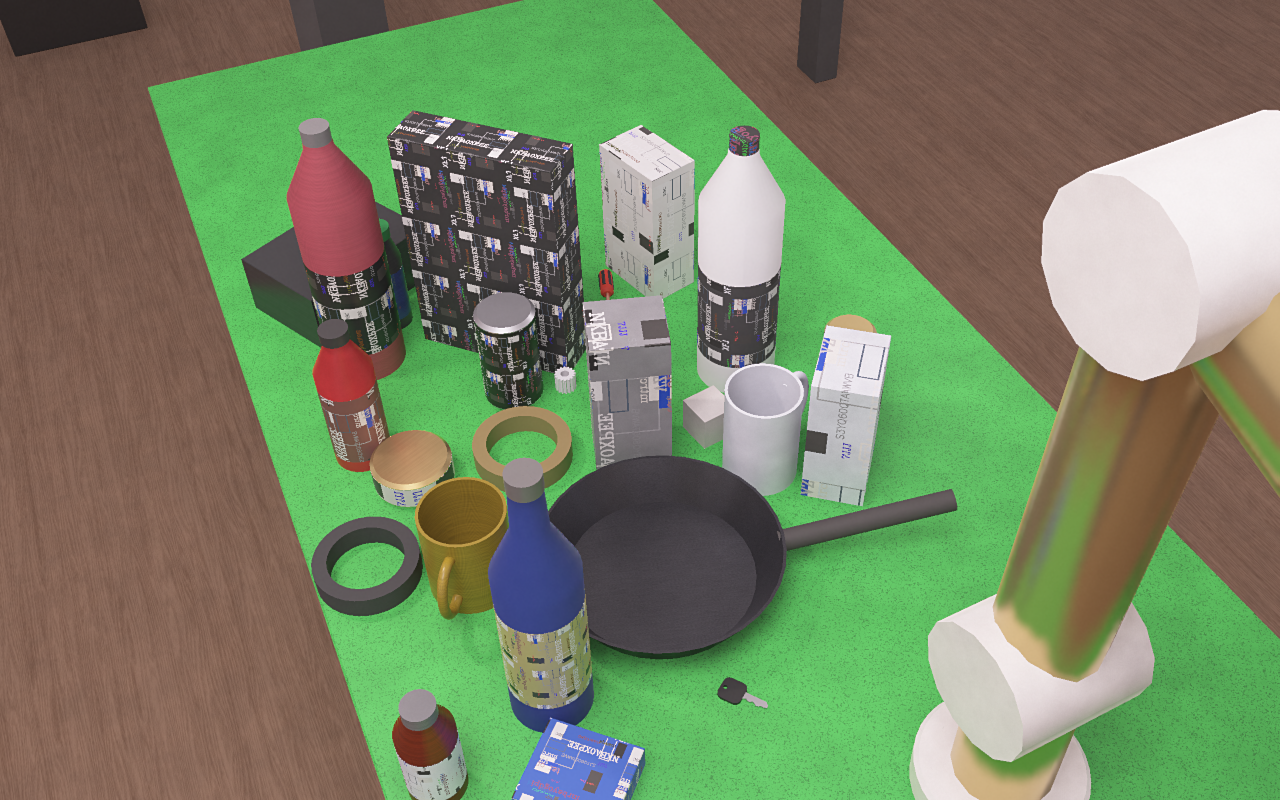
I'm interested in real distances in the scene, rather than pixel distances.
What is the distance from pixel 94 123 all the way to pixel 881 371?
285.0 cm

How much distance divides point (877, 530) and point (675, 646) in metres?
0.248

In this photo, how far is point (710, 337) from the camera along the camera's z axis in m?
1.382

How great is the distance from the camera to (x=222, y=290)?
1.577 metres

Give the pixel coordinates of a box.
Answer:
(490, 228)

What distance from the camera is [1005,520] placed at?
128.5cm

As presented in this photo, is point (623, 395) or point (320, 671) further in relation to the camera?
point (320, 671)

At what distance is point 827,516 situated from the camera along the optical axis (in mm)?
1295

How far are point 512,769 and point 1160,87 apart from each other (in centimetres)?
297.9

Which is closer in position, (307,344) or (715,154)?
(307,344)

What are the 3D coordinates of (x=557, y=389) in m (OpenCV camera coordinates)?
(-0.093, -0.012, 1.434)

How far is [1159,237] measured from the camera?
606 millimetres

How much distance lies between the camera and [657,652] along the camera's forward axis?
1.129 meters

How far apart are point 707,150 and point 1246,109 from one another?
2.180m

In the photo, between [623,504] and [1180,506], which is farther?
[1180,506]

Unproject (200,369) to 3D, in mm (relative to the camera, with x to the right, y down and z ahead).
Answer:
(-931, -65, 2696)

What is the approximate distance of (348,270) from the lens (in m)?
1.341

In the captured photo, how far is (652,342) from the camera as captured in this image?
121.2 centimetres
